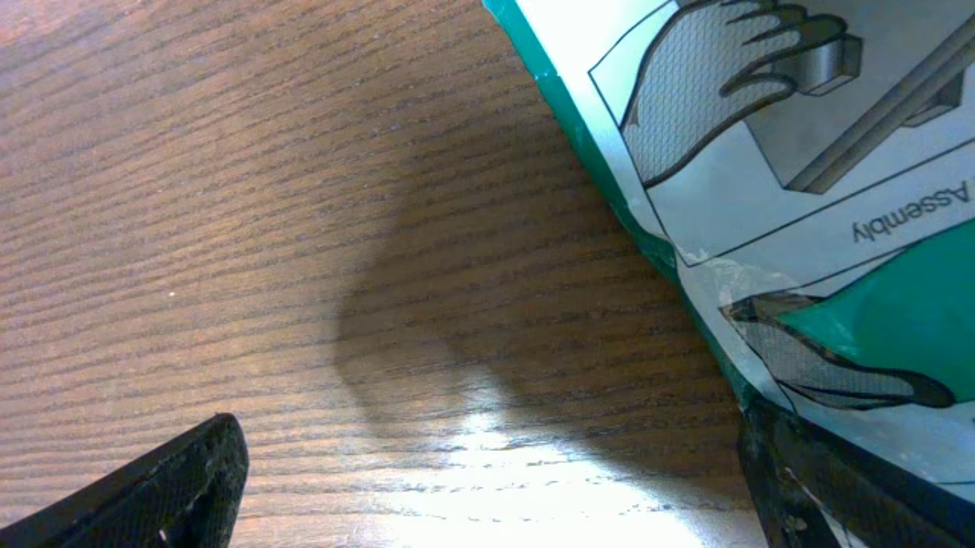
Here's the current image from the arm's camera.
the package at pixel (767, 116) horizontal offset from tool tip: right 1.6 inches
